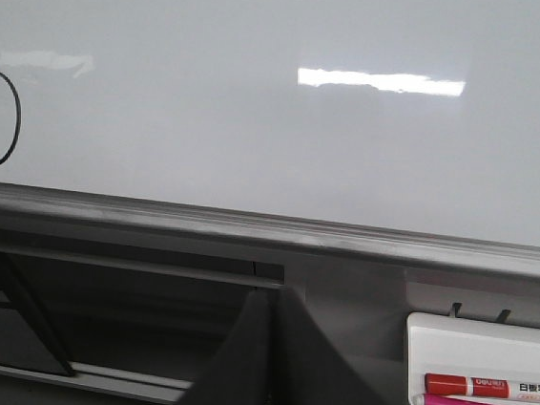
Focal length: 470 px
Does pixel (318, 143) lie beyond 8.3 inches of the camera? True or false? True
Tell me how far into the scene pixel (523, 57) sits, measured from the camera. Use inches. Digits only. 10.2
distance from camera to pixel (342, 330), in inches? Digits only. 17.9
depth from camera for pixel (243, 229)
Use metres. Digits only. 0.319
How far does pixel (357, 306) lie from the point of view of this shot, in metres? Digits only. 0.421
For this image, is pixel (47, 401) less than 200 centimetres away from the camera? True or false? True
